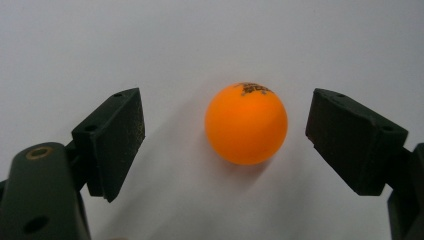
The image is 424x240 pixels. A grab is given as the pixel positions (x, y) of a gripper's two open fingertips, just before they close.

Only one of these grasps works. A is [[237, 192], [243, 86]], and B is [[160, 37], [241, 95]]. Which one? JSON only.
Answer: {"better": "A", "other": "finger_hits_object"}

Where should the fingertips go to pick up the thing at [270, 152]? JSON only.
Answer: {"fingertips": [[192, 101], [286, 168]]}

